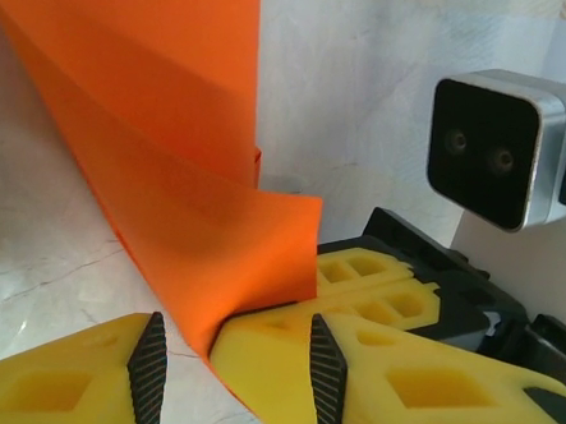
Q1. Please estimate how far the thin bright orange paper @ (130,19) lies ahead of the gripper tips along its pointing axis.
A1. 1.4 in from the fingertips.

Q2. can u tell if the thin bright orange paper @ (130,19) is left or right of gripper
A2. I'm going with left.

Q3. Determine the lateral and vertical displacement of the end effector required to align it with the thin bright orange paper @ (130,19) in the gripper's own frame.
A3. You'd move 0.9 in left and 2.0 in up.

